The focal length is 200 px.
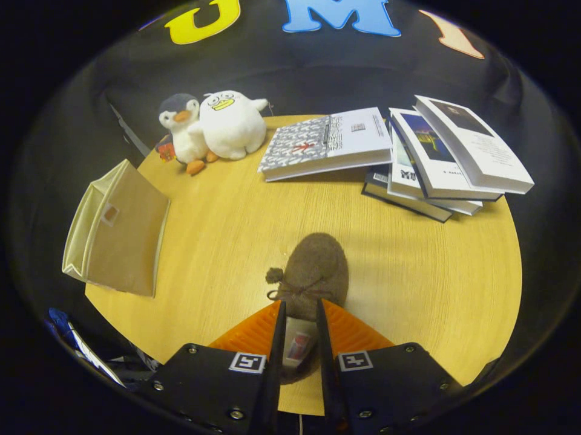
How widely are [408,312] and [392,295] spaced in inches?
1.66

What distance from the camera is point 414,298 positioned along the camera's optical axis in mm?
230

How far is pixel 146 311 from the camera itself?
0.963ft

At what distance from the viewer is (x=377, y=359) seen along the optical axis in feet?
0.189

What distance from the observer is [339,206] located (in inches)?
13.45

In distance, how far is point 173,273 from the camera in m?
0.333

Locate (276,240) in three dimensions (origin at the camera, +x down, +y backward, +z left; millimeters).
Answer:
(44, -333, 23)

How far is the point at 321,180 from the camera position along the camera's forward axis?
378 millimetres

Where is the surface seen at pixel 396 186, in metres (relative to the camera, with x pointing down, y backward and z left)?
(-0.056, -0.268, -0.159)

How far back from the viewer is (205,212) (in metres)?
0.397

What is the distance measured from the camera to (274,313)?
4.84 inches

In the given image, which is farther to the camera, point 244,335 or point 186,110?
point 186,110

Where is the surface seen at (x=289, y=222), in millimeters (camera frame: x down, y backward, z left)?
(9, -346, 2)

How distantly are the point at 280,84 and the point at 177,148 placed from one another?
38.8cm

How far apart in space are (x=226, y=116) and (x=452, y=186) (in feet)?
1.442

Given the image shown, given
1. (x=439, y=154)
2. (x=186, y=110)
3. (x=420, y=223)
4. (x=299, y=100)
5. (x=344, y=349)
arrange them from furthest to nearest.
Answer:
(x=299, y=100)
(x=186, y=110)
(x=420, y=223)
(x=439, y=154)
(x=344, y=349)

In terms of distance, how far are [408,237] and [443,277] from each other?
0.331ft

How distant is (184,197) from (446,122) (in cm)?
57.8

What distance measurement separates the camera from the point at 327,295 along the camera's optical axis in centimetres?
20.1

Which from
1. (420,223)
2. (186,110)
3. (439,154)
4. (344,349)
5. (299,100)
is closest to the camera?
(344,349)

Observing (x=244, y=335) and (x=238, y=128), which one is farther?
(x=238, y=128)

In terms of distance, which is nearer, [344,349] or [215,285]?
[344,349]

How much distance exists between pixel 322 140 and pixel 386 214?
0.627ft
